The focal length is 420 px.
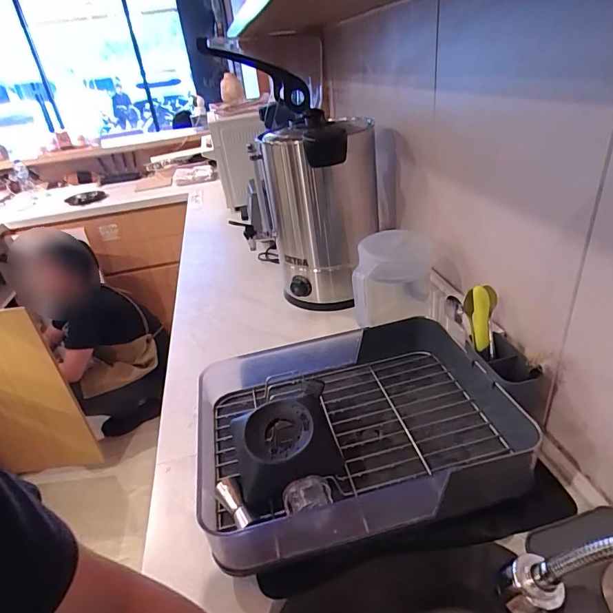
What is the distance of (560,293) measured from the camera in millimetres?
566

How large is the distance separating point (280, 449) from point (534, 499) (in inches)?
12.91

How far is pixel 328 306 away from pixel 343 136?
1.331 feet

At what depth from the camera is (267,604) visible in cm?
49.0

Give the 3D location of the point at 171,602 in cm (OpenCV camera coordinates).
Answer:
(-11.0, 24.2, 34.6)

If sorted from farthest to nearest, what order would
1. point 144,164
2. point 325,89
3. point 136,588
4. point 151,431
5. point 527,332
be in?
point 144,164 → point 151,431 → point 325,89 → point 527,332 → point 136,588

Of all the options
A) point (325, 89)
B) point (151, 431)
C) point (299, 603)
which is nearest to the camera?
point (299, 603)

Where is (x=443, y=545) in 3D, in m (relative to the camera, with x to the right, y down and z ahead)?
(0.178, 0.309, 0.547)

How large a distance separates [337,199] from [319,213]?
6.8 cm

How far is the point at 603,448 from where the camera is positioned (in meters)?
0.529

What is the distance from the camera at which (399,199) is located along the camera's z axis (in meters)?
1.034

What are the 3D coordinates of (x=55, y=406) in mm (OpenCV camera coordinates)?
(-912, 362, 1537)

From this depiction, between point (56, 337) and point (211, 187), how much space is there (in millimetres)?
1109

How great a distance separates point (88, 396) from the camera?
1814mm

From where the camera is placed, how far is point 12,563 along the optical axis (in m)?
0.270

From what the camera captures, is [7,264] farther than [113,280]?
No

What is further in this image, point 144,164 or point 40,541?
point 144,164

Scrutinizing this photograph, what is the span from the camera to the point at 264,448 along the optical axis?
0.553 metres

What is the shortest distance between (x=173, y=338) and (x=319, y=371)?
1.369ft

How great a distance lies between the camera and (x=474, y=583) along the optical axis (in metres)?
0.566

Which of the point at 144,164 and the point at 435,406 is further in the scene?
the point at 144,164

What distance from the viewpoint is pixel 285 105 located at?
1.277 metres

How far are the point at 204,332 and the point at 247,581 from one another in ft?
2.057
